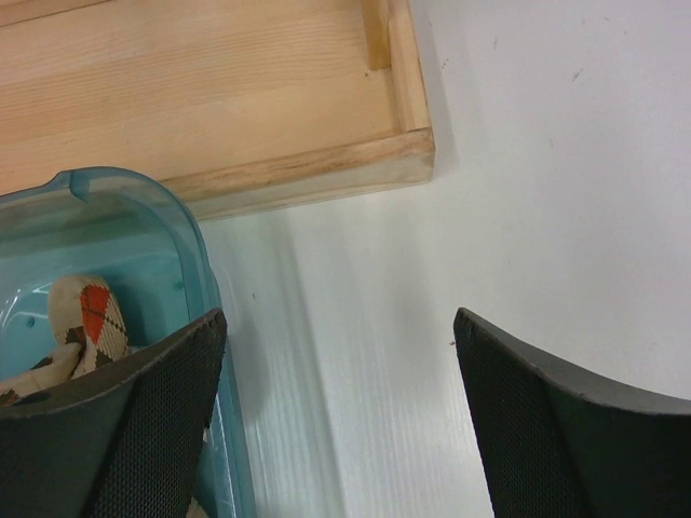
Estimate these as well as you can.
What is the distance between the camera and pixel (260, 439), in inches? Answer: 11 inches
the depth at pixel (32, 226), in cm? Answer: 29 centimetres
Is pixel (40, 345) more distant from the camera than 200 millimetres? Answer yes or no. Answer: yes
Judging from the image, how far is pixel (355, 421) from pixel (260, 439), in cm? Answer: 7 centimetres
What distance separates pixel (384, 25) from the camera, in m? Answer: 0.28 metres
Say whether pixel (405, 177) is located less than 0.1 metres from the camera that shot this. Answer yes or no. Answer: no
